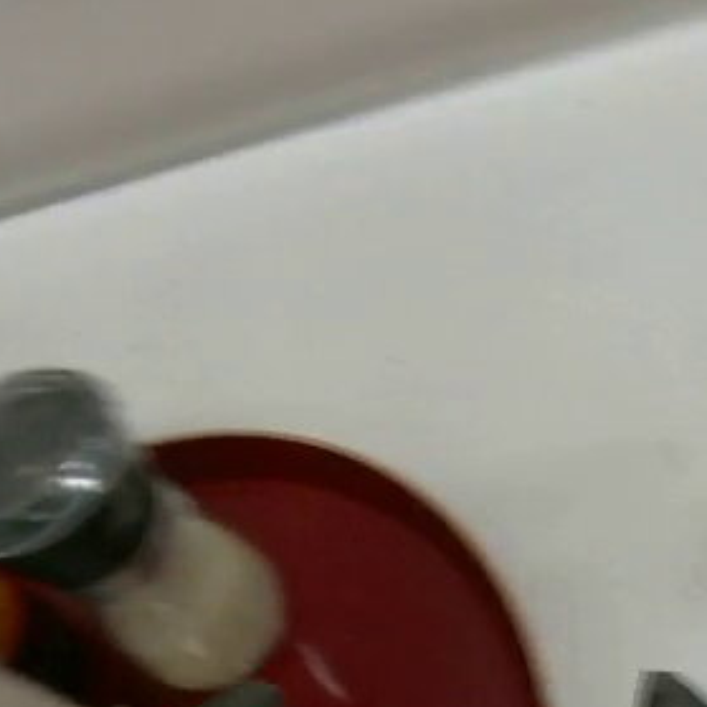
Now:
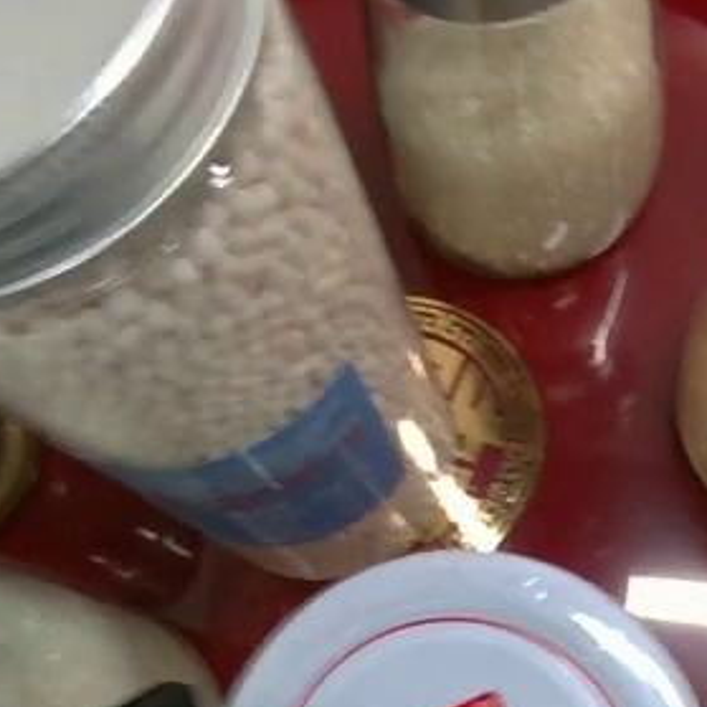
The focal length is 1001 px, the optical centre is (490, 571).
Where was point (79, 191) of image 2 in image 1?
out of view
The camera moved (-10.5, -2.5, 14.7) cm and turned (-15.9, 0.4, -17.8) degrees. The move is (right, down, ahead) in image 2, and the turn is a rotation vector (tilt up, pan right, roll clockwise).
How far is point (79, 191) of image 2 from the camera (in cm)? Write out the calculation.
In image 1: out of view, so can't triangulate
Depth by eye: about 8.4 cm
